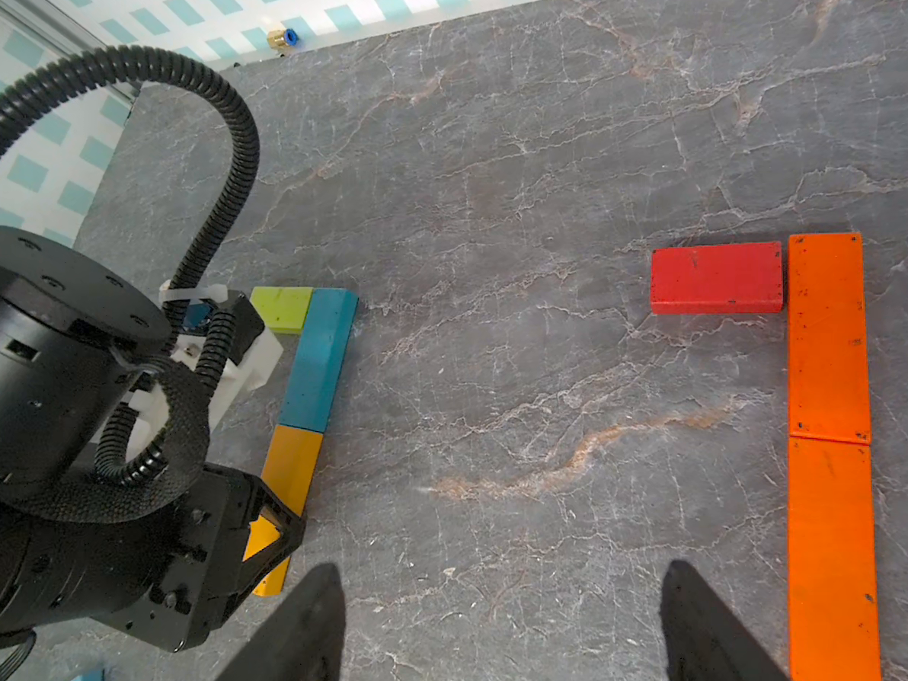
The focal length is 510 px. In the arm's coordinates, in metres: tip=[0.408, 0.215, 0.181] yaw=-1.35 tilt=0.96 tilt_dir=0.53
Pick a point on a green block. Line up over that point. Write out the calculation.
Green block: at (279, 302)
Going straight down, the gripper lands at: (648, 583)
Gap right in the image ≈ -0.239 m
Gap up in the image ≈ 0.166 m
Image right, in the arm's axes = (cos(yaw), sin(yaw)) = (cos(-1.35), sin(-1.35)) = (0.219, -0.976)
Image up, in the arm's axes = (-sin(yaw), cos(yaw)) = (0.976, 0.219)
Move = gap right × image right + gap up × image up = -0.239 × (0.219, -0.976) + 0.166 × (0.976, 0.219) = (0.110, 0.270) m
Target = tip + move = (0.408, 0.215) + (0.110, 0.270) = (0.518, 0.485) m
Length of the move = √(0.110² + 0.270²) = 0.292 m
Lined up before the move (within 0.02 m)? 0.292 ≥ 0.02, so no
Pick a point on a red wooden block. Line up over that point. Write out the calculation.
Red wooden block: at (726, 277)
Going straight down, the gripper lands at: (648, 583)
Gap right in the image ≈ 0.054 m
Gap up in the image ≈ 0.127 m
Image right, in the arm's axes = (cos(yaw), sin(yaw)) = (cos(-1.35), sin(-1.35)) = (0.219, -0.976)
Image up, in the arm's axes = (-sin(yaw), cos(yaw)) = (0.976, 0.219)
Move = gap right × image right + gap up × image up = 0.054 × (0.219, -0.976) + 0.127 × (0.976, 0.219) = (0.136, -0.025) m
Target = tip + move = (0.408, 0.215) + (0.136, -0.025) = (0.544, 0.190) m
Length of the move = √(0.136² + (-0.025)²) = 0.138 m
Lined up before the move (within 0.02 m)? 0.138 ≥ 0.02, so no
